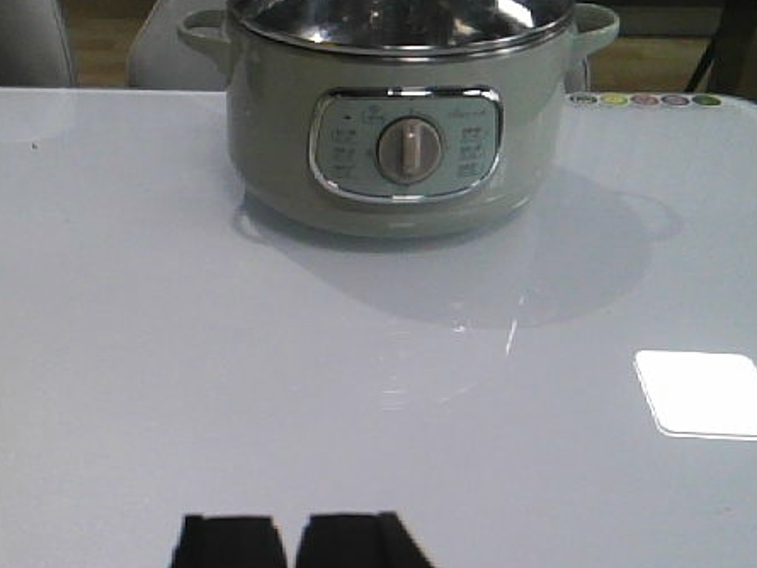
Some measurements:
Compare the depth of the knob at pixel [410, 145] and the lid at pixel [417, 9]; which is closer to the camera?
knob
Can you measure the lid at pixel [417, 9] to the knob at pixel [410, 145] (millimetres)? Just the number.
194
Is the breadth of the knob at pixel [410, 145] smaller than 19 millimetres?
no
